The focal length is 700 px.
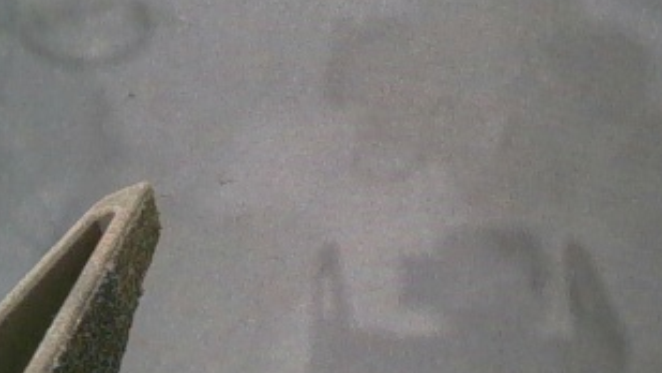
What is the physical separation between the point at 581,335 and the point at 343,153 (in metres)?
0.127

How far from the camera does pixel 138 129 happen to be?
0.318 m

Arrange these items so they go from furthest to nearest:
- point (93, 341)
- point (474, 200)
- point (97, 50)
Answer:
point (97, 50)
point (474, 200)
point (93, 341)

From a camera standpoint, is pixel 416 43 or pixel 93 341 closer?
pixel 93 341

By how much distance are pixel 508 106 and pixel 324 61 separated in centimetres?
8.1

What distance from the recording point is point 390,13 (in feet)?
0.993

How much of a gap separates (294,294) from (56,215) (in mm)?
116

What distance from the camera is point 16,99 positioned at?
0.328m

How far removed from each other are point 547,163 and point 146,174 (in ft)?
0.575

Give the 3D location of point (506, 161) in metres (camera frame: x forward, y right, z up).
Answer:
(0.293, 0.074, 0.010)

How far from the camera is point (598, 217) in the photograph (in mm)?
286

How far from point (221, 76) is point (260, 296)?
0.099 m

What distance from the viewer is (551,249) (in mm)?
288

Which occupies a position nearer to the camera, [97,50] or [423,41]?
[423,41]

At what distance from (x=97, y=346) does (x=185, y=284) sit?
0.719 ft

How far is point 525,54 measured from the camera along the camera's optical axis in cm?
29.3

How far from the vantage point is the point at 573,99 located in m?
0.289

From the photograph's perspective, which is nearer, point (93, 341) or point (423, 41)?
point (93, 341)

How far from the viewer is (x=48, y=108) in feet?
1.068

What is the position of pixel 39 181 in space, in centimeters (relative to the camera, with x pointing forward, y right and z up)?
(32.5, -13.3, 0.2)

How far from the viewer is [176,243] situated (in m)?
0.313

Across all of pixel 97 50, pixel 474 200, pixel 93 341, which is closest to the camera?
pixel 93 341

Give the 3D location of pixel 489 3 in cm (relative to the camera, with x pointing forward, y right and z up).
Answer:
(29.6, 6.7, 7.7)
